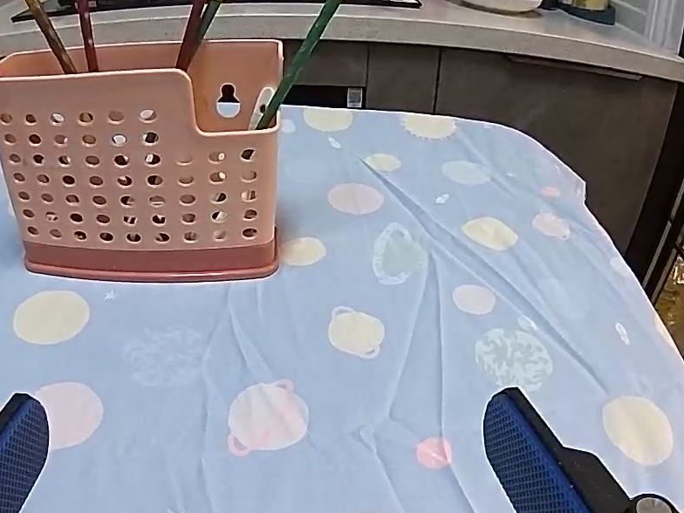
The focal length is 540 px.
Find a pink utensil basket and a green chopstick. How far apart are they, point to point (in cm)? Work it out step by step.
Pink utensil basket: at (130, 172), depth: about 31.7 cm
Green chopstick: at (329, 10), depth: about 31.2 cm
Difference in the image plane: about 15.8 cm
Depth difference = 31.7 - 31.2 = 0.5 cm
Total distance = sqrt(difference in the image plane^2 + depth difference^2) = sqrt(15.8^2 + 0.5^2) = 15.8 cm
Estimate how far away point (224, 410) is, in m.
0.27
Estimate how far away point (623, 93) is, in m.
0.81
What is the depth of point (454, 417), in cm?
26.8
